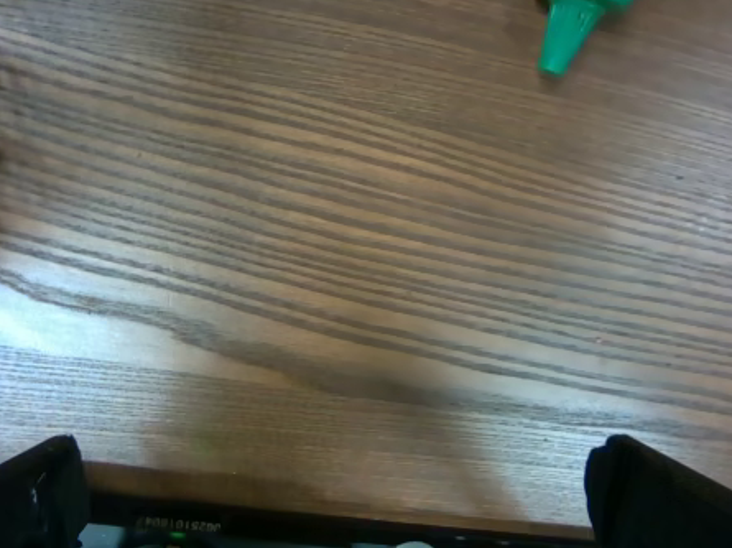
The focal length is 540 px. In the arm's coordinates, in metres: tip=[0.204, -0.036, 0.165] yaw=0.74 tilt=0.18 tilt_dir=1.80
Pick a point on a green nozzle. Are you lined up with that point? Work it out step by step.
Green nozzle: at (578, 18)
Spot straight below the gripper: (310, 237)
Error right in the image ≈ 0.114 m
Error up in the image ≈ 0.099 m
Image right, in the arm's axes = (cos(yaw), sin(yaw)) = (cos(0.74), sin(0.74)) = (0.738, 0.674)
Image up, in the arm's axes = (-sin(yaw), cos(yaw)) = (-0.674, 0.738)
Move = error right × image right + error up × image up = 0.114 × (0.738, 0.674) + 0.099 × (-0.674, 0.738) = (0.017, 0.150) m
Target = tip + move = (0.204, -0.036) + (0.017, 0.150) = (0.221, 0.114) m
Length of the move = √(0.017² + 0.150²) = 0.151 m
Lined up (within 0.02 m)? 0.151 ≥ 0.02, so no
